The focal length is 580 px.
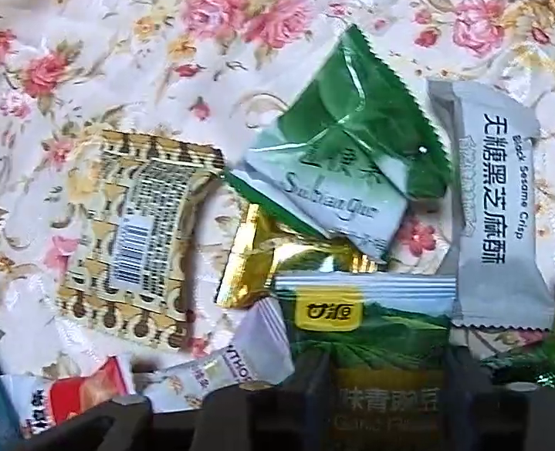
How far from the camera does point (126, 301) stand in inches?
7.51

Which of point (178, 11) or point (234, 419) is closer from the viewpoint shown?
point (234, 419)

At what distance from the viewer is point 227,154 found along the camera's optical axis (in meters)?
0.206

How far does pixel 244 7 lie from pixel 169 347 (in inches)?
5.26

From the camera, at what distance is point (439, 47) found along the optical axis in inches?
7.70

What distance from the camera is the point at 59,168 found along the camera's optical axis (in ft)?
0.738

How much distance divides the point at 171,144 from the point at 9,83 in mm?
105

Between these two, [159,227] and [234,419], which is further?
[159,227]

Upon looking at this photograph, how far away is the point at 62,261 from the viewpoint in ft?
0.706

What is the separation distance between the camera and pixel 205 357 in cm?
18.0

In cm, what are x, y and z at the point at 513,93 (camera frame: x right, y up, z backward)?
(8.1, 4.7, -18.5)

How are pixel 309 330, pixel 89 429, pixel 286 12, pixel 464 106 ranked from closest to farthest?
pixel 89 429, pixel 309 330, pixel 464 106, pixel 286 12

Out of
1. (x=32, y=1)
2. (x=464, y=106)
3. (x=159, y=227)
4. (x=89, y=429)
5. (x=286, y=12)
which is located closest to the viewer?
(x=89, y=429)

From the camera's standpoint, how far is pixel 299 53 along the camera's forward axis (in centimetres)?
20.9

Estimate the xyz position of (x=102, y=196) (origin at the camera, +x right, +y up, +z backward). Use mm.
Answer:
(-62, 10, -196)

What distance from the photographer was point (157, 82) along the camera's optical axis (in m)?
0.222

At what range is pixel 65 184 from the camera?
0.222 meters

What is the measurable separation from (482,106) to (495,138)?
0.040ft

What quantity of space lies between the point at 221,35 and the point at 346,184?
94mm

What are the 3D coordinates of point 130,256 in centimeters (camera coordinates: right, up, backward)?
(-5.0, -1.0, -18.9)

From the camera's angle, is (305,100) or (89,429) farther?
(305,100)

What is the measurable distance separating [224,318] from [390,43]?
0.376ft

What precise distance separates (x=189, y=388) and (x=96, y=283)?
0.160 feet
